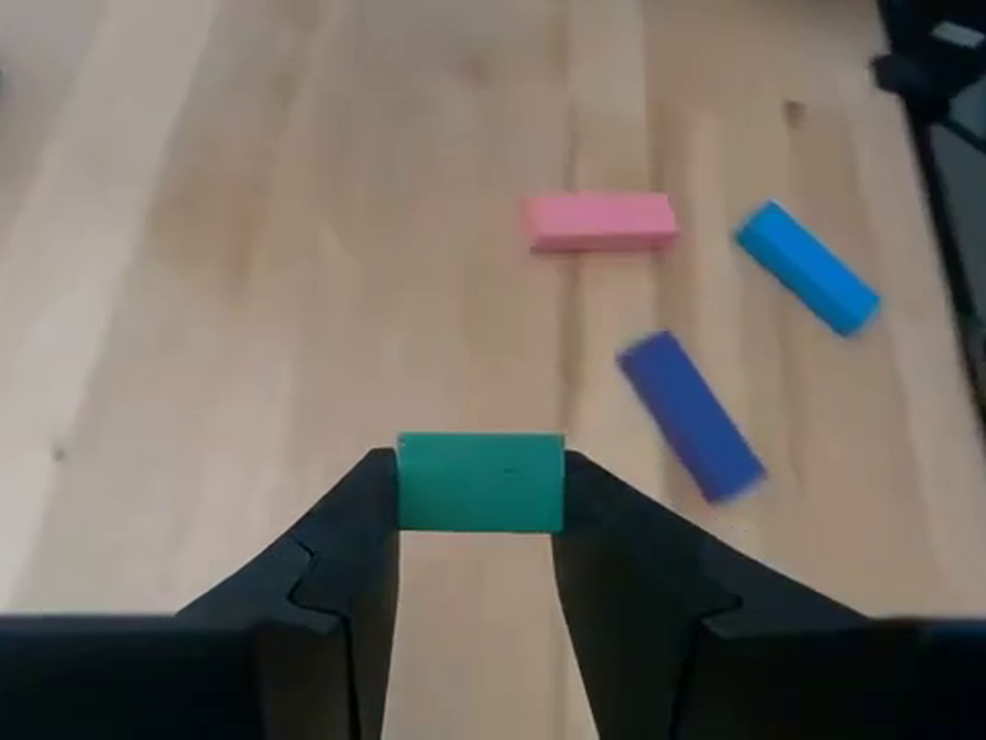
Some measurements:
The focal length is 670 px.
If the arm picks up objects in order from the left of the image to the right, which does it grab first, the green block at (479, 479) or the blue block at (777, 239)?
the green block
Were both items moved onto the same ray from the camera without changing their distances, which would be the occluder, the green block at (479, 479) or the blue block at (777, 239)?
the green block
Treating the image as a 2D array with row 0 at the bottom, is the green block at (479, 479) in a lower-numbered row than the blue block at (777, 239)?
yes
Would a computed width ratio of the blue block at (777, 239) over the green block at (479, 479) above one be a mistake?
no
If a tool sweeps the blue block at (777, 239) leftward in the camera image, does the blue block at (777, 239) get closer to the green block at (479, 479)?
yes
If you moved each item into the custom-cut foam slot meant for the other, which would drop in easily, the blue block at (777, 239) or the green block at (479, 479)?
the green block
